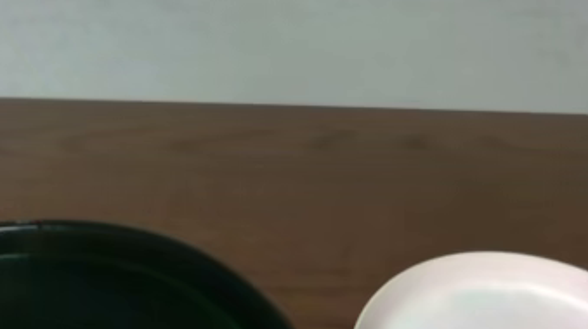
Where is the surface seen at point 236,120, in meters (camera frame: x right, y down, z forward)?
(-0.060, -0.046, 0.594)

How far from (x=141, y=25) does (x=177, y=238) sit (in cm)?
27.8

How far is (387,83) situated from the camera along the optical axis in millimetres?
611

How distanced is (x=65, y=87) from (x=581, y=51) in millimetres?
557

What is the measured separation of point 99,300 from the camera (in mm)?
346

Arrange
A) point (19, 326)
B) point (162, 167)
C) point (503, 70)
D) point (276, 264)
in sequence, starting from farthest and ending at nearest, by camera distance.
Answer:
point (503, 70) > point (162, 167) > point (276, 264) > point (19, 326)

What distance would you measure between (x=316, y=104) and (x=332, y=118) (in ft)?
0.122

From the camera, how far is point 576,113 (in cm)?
62.0

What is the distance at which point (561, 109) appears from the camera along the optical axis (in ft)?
2.027

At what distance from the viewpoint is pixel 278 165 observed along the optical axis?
508 millimetres

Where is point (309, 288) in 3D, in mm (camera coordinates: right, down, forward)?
(10, 81, 364)

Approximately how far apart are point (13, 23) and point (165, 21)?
161mm

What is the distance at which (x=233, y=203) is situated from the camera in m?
0.452

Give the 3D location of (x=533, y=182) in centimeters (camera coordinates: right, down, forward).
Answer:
(21.1, 1.6, 49.1)

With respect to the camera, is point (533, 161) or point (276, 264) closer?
point (276, 264)

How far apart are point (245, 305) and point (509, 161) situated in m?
0.312

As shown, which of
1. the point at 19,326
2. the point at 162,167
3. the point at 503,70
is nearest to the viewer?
the point at 19,326

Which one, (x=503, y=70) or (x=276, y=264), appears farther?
(x=503, y=70)

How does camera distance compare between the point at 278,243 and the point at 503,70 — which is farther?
the point at 503,70

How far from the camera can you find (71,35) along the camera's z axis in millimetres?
598

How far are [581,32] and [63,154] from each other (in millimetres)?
526

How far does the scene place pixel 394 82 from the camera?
61.0 cm

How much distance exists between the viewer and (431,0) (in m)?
0.567
